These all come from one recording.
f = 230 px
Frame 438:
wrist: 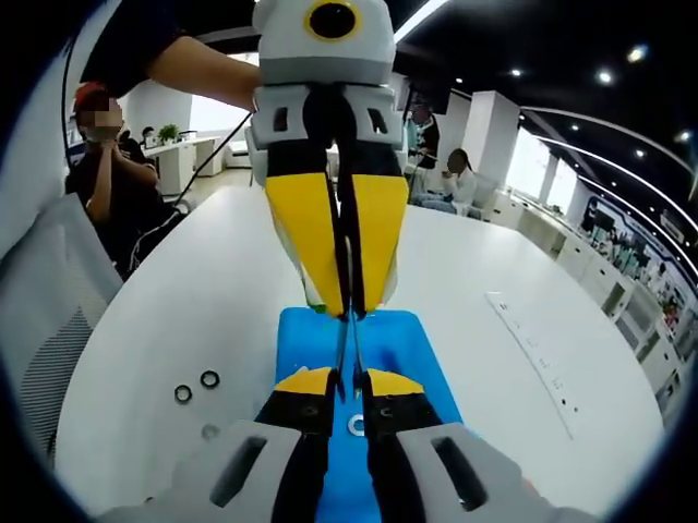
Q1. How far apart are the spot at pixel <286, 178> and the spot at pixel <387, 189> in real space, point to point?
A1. 3.8 cm

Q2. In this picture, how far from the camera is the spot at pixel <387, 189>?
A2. 8.2 cm

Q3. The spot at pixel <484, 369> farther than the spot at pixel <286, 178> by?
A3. 14.4 cm

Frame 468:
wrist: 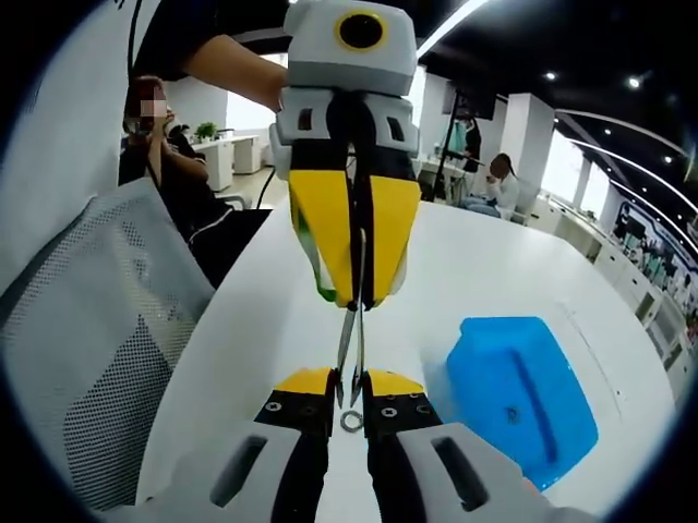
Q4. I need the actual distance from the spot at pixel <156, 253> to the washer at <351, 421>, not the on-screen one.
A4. 24.6 cm

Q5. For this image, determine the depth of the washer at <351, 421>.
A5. 14.8 cm

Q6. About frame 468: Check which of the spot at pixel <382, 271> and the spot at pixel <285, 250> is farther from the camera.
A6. the spot at pixel <285, 250>

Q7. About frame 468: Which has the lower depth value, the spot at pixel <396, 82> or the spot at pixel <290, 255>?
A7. the spot at pixel <396, 82>

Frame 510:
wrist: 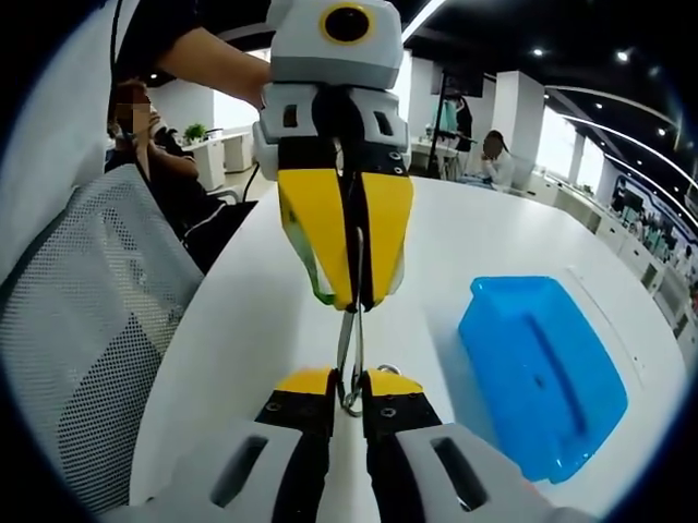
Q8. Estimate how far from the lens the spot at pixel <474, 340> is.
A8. 15.9 cm

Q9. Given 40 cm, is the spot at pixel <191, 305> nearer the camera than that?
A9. yes

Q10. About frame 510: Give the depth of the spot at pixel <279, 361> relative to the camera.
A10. 15.6 cm

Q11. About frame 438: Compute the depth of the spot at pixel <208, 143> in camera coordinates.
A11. 289.7 cm

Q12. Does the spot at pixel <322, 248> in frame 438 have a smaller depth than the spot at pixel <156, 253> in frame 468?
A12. yes

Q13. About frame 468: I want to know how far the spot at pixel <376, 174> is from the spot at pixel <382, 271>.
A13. 4.2 cm

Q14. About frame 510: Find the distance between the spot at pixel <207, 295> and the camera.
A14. 20.0 cm

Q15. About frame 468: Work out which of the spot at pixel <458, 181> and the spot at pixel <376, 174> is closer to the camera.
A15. the spot at pixel <376, 174>

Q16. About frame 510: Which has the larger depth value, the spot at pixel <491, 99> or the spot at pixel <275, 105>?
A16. the spot at pixel <491, 99>

